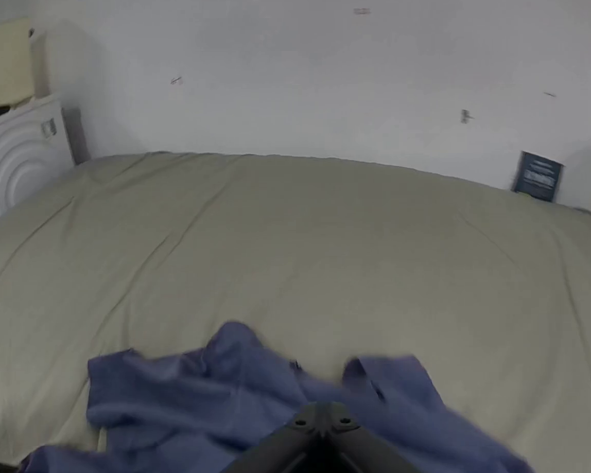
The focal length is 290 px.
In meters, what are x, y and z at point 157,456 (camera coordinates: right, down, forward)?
(-0.120, 0.172, 0.176)

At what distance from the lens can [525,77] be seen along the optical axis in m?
0.617

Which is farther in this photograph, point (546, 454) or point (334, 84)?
point (334, 84)

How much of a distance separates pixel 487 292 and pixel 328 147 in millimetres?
694

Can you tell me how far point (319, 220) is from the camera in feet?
1.724

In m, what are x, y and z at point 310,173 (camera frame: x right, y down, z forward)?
(0.038, -0.166, 0.763)

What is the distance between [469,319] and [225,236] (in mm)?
384

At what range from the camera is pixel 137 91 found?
0.988m

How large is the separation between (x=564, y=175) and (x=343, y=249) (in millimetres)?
889

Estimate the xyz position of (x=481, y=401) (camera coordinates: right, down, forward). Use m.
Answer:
(0.181, 0.157, 0.214)

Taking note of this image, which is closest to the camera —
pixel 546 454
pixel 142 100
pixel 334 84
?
pixel 546 454

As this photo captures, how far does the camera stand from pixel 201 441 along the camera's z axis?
0.179 meters

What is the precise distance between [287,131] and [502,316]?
820mm

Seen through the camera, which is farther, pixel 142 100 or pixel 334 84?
pixel 142 100

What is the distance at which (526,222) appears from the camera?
1.851 feet

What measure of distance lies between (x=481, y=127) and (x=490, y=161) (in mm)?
115

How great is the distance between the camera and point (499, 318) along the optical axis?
0.308m

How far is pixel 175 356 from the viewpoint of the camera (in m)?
0.268

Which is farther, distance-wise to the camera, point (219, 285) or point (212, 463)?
point (219, 285)

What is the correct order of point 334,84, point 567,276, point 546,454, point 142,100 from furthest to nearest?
point 142,100 > point 334,84 > point 567,276 > point 546,454

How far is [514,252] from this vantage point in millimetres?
443

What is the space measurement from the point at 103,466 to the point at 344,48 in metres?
1.004

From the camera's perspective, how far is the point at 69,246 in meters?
0.468
